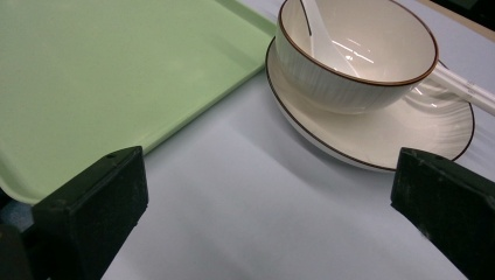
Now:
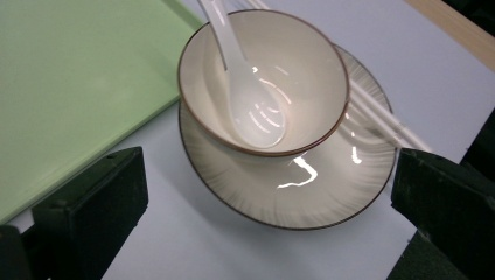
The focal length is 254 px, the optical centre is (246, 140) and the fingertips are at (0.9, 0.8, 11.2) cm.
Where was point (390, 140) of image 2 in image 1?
[463, 97]
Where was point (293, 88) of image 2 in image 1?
[367, 55]
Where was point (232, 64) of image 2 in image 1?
[315, 30]
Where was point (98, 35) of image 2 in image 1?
[167, 28]
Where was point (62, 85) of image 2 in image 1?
[142, 66]
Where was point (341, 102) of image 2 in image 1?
[430, 58]
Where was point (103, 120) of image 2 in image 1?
[184, 94]
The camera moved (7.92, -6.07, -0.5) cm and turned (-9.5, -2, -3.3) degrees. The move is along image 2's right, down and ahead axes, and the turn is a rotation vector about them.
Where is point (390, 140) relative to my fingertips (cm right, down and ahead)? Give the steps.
Same point in image 1: (463, 97)
Lens distortion: small
Corrected for the turn = (463, 97) rotated by (9.5, 2, 3.3) degrees = (492, 64)
Disparity in x = 492 - 390 = 102 px
Pixels from centre = 492 - 246 = 246 px
Depth = (focal length * move right - pixels from centre * move ahead) / disparity = (254 * 7.92 - 246 * (-0.5)) / 102 = (2011.68 - (-123)) / 102 = 2134.68 / 102 = 20.9 cm
Right of the camera = (x - centre x) * depth / focal length = (390 - 246) * 20.9 / 254 = 11.8 cm
Down from the camera = (y - centre y) * depth / focal length = (140 - 140) * 20.9 / 254 = 0.0 cm
Offset = (right, down, depth) - fingertips = (11.8, 0.0, 20.9) - (0.9, 0.8, 11.2) = (10.9, -0.8, 9.7) cm
Between the fingers? no
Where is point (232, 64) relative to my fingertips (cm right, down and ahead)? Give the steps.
Same point in image 1: (315, 30)
Lens distortion: small
Corrected for the turn = (315, 30) rotated by (9.5, 2, 3.3) degrees = (340, -21)
Disparity in x = 340 - 232 = 108 px
Pixels from centre = 340 - 246 = 94 px
Depth = (focal length * move right - pixels from centre * move ahead) / disparity = (254 * 7.92 - 94 * (-0.5)) / 108 = (2011.68 - (-47)) / 108 = 2058.68 / 108 = 19.1 cm
Right of the camera = (x - centre x) * depth / focal length = (232 - 246) * 19.1 / 254 = -1.1 cm
Down from the camera = (y - centre y) * depth / focal length = (64 - 140) * 19.1 / 254 = -5.7 cm
Offset = (right, down, depth) - fingertips = (-1.1, -5.7, 19.1) - (0.9, 0.8, 11.2) = (-2.0, -6.5, 7.9) cm
Between the fingers? no
